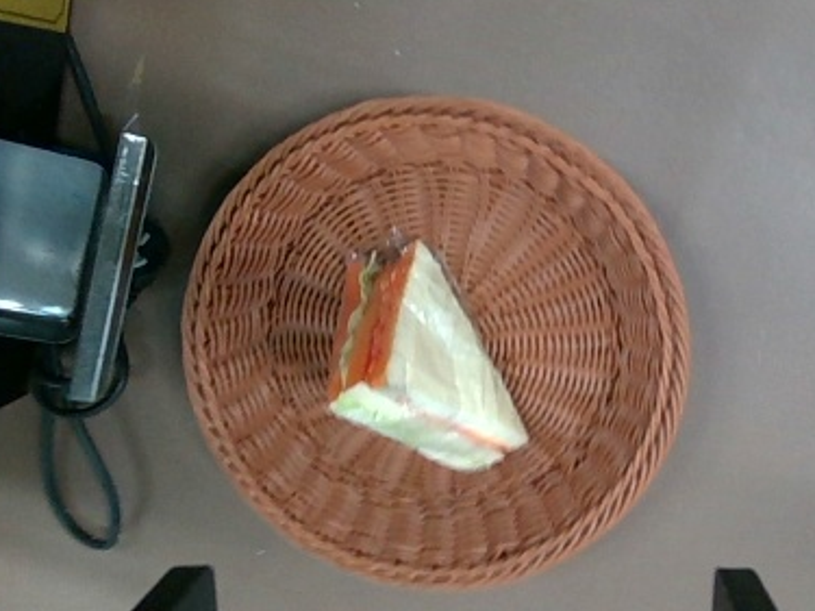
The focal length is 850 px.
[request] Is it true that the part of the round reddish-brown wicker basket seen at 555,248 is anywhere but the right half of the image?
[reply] No.
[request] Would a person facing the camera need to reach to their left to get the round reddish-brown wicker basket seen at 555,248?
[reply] Yes.
